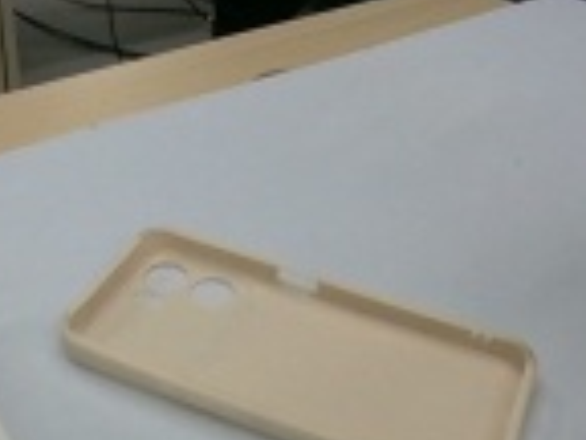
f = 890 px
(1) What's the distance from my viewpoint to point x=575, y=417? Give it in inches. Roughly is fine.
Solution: 13 in
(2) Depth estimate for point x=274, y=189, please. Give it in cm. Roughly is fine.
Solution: 44 cm
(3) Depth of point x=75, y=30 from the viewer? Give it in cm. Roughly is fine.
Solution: 210 cm
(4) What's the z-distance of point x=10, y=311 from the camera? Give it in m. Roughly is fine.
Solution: 0.34 m
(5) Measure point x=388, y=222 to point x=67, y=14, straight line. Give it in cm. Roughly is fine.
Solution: 191 cm
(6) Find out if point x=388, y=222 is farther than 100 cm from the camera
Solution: no
